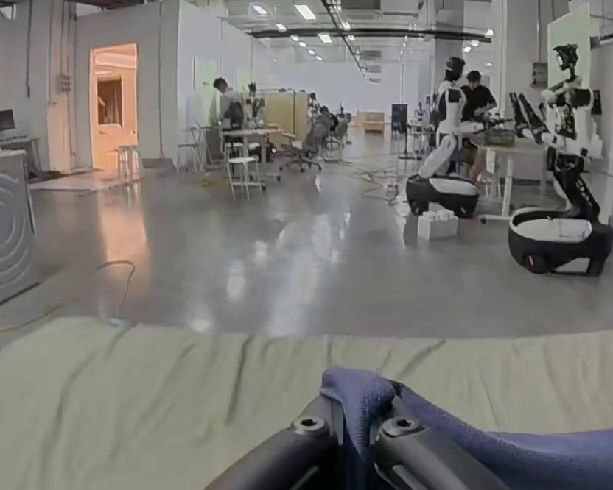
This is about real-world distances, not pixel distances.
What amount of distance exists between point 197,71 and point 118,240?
14.244ft

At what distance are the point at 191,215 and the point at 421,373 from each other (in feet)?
12.118

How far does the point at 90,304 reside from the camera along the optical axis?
7.391ft

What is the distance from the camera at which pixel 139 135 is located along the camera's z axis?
260.59 inches

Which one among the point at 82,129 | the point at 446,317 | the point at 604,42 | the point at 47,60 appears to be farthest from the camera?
the point at 82,129

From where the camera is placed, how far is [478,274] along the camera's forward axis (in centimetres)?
257.9

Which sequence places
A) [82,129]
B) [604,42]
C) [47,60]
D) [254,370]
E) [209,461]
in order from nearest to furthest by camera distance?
[209,461], [254,370], [604,42], [47,60], [82,129]

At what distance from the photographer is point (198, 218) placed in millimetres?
4069

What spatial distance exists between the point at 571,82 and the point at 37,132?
287.25 inches

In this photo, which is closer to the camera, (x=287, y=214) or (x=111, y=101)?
(x=287, y=214)

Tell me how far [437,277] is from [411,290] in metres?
0.284

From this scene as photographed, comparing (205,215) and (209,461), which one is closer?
(209,461)

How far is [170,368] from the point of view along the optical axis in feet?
2.778

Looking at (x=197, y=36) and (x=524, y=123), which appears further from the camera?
(x=197, y=36)

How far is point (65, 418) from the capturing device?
664 millimetres

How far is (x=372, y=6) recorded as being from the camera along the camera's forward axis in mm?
6635

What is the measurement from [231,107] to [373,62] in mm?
2584

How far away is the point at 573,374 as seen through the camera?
740 millimetres

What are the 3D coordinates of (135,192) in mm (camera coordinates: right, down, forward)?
(-2260, -659, 5225)

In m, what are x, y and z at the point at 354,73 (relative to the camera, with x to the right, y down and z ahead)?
(0.766, -2.901, 6.677)

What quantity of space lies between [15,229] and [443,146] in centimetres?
355.7

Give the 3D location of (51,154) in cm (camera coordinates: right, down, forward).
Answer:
(-427.9, -141.9, 610.0)

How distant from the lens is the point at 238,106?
5.785 meters
